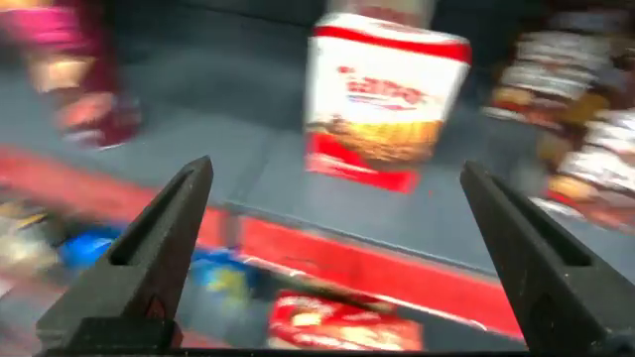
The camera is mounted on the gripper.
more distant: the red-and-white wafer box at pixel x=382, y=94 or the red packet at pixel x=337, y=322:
the red packet
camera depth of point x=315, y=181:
31.5 centimeters
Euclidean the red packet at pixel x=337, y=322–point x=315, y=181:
31.2 centimeters
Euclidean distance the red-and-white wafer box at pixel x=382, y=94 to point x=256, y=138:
16.2 centimeters
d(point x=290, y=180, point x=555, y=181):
23.4 centimeters
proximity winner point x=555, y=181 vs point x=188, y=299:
point x=555, y=181
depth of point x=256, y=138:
35.8 centimeters
